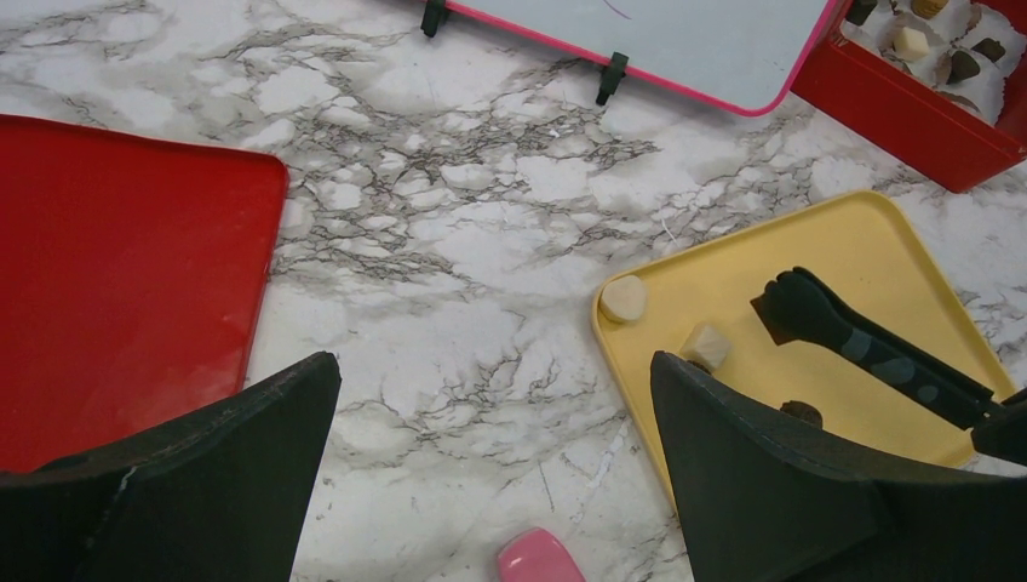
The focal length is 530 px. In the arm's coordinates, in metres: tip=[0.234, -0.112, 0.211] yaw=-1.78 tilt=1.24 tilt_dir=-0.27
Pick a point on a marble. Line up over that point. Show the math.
Marble: at (486, 193)
Spot straight below the gripper: (450, 437)
Offset right in the picture ≈ 0.019 m
Offset up in the picture ≈ 0.179 m
Picture right, in the arm's axes = (cos(yaw), sin(yaw)) = (cos(-1.78), sin(-1.78)) = (-0.208, -0.978)
Picture up, in the arm's axes = (-sin(yaw), cos(yaw)) = (0.978, -0.208)
Move = offset right × picture right + offset up × picture up = 0.019 × (-0.208, -0.978) + 0.179 × (0.978, -0.208) = (0.171, -0.056) m
Goal = tip + move = (0.234, -0.112) + (0.171, -0.056) = (0.405, -0.168) m
Length of the move = √(0.171² + (-0.056)²) = 0.180 m
Lined up before the move (within 0.02 m)? 0.180 ≥ 0.02, so no
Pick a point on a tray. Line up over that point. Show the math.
Tray: at (850, 239)
Spot straight below the gripper: (450, 437)
Offset right in the picture ≈ 0.330 m
Offset up in the picture ≈ 0.166 m
Picture right, in the arm's axes = (cos(yaw), sin(yaw)) = (cos(-1.78), sin(-1.78)) = (-0.208, -0.978)
Picture up, in the arm's axes = (-sin(yaw), cos(yaw)) = (0.978, -0.208)
Move = offset right × picture right + offset up × picture up = 0.330 × (-0.208, -0.978) + 0.166 × (0.978, -0.208) = (0.094, -0.357) m
Goal = tip + move = (0.234, -0.112) + (0.094, -0.357) = (0.328, -0.469) m
Length of the move = √(0.094² + (-0.357)²) = 0.369 m
Lined up before the move (within 0.02 m)? 0.369 ≥ 0.02, so no
